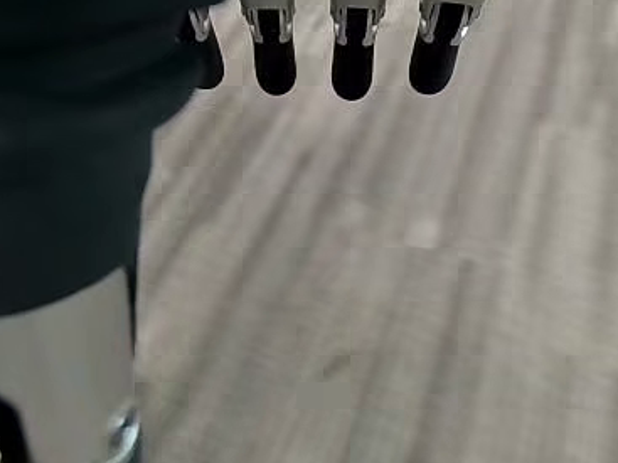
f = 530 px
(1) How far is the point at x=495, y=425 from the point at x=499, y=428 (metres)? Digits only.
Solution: 0.005
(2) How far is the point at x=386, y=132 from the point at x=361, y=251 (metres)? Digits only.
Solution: 0.232
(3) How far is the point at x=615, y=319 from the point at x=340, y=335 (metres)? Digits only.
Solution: 0.320
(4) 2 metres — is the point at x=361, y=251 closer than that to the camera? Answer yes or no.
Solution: Yes
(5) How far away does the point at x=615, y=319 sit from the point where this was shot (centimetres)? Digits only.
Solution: 60.6
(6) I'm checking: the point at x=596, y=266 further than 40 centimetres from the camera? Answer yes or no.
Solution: Yes
